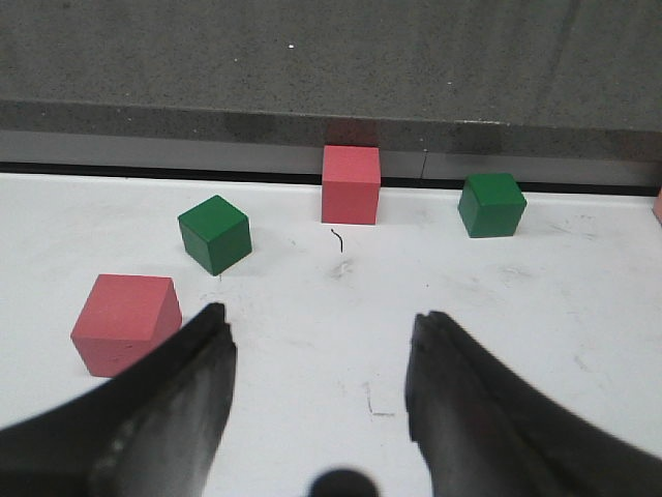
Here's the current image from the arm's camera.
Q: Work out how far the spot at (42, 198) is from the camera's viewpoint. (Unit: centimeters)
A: around 56.4cm
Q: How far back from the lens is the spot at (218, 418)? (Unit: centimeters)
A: around 10.6cm
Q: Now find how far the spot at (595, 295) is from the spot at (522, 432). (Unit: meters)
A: around 0.482m
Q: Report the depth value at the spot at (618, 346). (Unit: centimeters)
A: around 45.4cm
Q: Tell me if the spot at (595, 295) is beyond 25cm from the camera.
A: yes
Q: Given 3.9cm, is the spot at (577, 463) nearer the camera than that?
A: no
